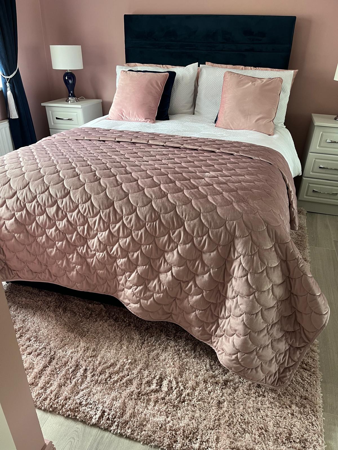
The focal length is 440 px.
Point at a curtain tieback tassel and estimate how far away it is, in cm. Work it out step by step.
Pixel: (11, 104)
Edge pixels: (7, 81), (13, 118)
Size in pixels = √((13 − 7)² + (118 − 81)²) = 37 px
Physical size ≈ 30.4 cm
Distance from the camera = focal length × physical size / size in pixels = 440 × 30.4 / 37 = 361.5 cm
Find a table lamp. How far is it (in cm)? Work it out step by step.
Pixel: (67, 64)
Edge pixels: (64, 45), (74, 101)
Size in pixels = √((74 − 64)² + (101 − 45)²) = 57 px
Physical size ≈ 46.2 cm
Distance from the camera = focal length × physical size / size in pixels = 440 × 46.2 / 57 = 356.6 cm
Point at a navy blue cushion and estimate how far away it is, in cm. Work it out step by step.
Pixel: (164, 95)
Edge pixels: (160, 72), (166, 119)
Size in pixels = √((166 − 160)² + (119 − 72)²) = 47 px
Physical size ≈ 35.1 cm
Distance from the camera = focal length × physical size / size in pixels = 440 × 35.1 / 47 = 328.6 cm
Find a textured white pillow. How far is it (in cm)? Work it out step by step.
Pixel: (216, 84)
Edge pixels: (198, 90), (290, 89)
Size in pixels = √((290 − 198)² + (90 − 89)²) = 92 px
Physical size ≈ 66.9 cm
Distance from the camera = focal length × physical size / size in pixels = 440 × 66.9 / 92 = 320.0 cm
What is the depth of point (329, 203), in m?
3.241
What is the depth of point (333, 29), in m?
3.171
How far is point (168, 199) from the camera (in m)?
2.060
